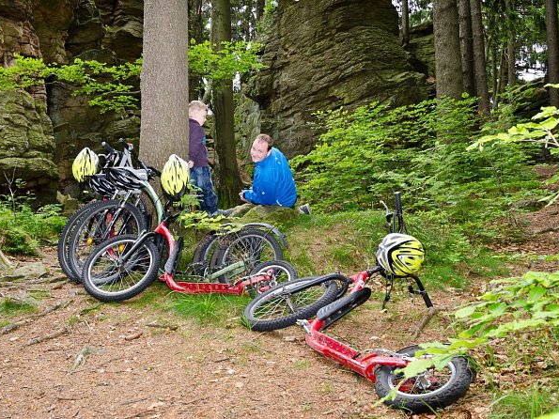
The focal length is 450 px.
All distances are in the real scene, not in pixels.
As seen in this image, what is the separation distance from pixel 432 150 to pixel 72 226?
7099 mm

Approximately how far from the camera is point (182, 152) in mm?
6050

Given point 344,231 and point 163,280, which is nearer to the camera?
point 163,280

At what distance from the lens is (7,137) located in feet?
45.2

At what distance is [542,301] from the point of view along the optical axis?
1.92 m

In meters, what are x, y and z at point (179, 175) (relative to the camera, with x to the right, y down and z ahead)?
(-1.17, -0.40, 5.19)

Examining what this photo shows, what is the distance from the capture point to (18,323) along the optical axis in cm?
470

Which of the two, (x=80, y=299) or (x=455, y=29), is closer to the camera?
(x=80, y=299)

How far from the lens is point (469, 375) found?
3039 millimetres

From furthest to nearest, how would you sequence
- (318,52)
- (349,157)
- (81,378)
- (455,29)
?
(318,52)
(455,29)
(349,157)
(81,378)

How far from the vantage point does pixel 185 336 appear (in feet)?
14.5

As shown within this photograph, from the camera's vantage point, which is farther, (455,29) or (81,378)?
(455,29)

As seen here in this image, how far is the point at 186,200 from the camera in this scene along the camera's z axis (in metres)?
5.32

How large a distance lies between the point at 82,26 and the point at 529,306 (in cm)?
2056

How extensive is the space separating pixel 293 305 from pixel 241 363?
91 centimetres

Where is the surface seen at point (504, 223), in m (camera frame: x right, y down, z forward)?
(3.88, 0.24, 7.94)

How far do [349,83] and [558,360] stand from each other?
47.1 feet

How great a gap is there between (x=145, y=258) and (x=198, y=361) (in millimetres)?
1685

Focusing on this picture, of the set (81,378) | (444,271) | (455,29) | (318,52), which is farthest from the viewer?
(318,52)

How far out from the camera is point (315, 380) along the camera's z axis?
354cm

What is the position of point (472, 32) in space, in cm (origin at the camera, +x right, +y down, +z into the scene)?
(766, -706, 1824)

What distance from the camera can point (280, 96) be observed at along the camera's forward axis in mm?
18256

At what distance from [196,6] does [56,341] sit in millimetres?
18309
